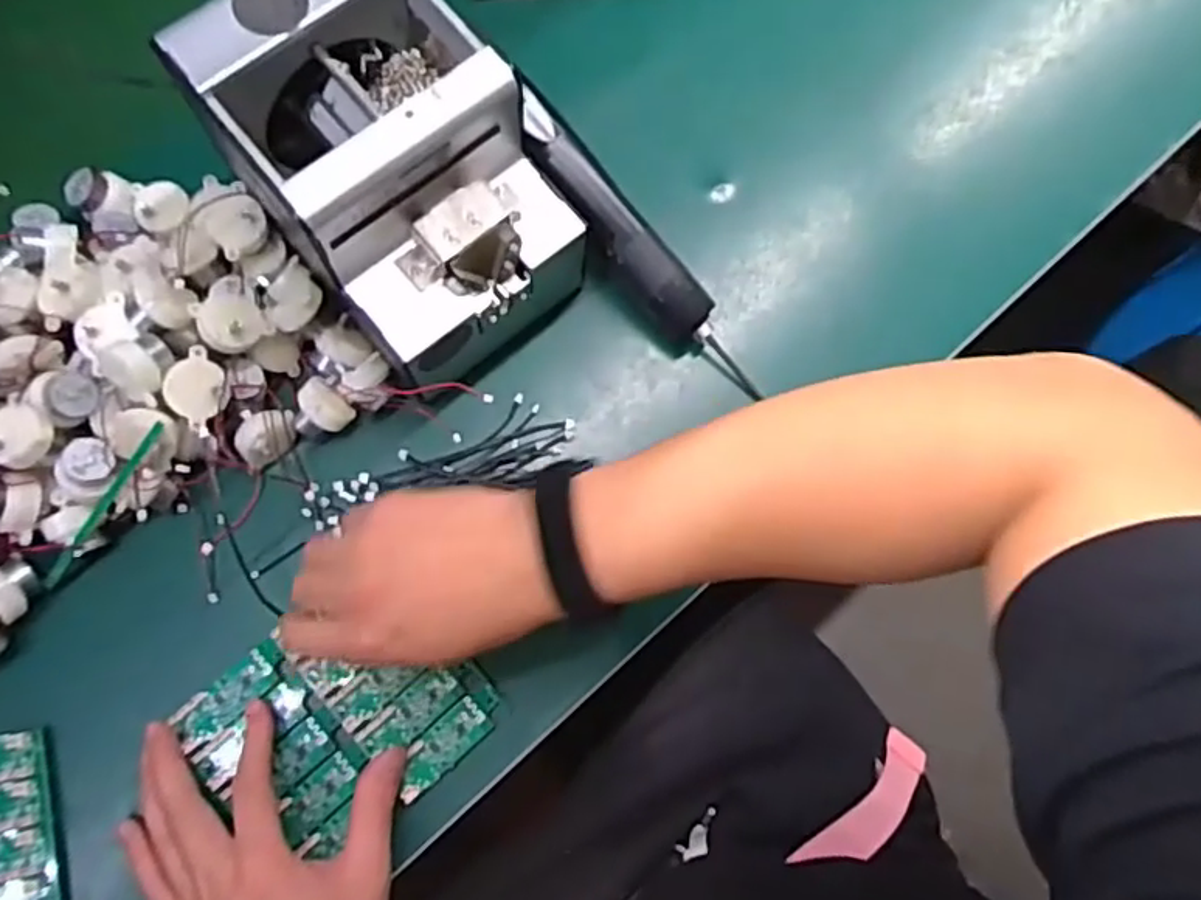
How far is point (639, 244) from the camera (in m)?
0.507
